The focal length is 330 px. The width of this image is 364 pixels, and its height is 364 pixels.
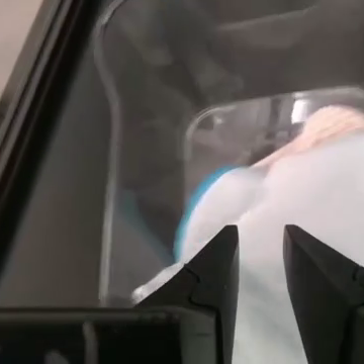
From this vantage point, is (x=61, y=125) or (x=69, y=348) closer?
(x=69, y=348)

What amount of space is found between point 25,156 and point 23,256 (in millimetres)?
87

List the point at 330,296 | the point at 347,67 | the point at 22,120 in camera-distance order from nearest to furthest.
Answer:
1. the point at 330,296
2. the point at 347,67
3. the point at 22,120

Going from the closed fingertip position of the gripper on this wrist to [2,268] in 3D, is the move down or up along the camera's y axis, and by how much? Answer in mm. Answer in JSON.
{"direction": "down", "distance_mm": 47}

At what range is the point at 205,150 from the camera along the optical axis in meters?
0.25

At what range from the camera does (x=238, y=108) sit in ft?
0.84

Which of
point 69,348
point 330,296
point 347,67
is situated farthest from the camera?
point 347,67

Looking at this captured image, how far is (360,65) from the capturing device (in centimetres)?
22.9

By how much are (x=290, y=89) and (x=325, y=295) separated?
0.21 metres

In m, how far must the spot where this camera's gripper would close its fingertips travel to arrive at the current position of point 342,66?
0.19

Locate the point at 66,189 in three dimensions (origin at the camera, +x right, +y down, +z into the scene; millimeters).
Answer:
(-93, 6, 284)

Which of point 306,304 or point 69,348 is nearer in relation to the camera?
point 69,348

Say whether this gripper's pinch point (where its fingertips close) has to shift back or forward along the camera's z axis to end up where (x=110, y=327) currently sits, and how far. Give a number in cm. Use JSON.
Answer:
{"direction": "back", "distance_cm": 7.0}

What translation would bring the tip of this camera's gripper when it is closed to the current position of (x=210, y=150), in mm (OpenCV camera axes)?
(-4, -45, 145)

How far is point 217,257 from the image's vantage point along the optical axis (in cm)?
8.0

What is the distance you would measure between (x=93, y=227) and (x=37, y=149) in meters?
0.10

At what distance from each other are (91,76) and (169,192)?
14.8 cm

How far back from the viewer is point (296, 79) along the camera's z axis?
24.2 centimetres

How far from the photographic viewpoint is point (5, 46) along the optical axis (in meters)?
1.88

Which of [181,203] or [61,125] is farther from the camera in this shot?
[61,125]

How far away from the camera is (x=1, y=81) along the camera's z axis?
1.80 meters

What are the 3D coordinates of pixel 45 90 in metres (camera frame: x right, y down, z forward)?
(-0.123, -0.084, 0.322)

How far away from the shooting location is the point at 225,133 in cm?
25.2

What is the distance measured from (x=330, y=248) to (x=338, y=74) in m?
0.20

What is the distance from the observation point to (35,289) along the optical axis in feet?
0.86

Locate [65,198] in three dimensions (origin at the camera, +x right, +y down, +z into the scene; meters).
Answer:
(-0.093, 0.014, 0.281)

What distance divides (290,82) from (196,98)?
7.6cm
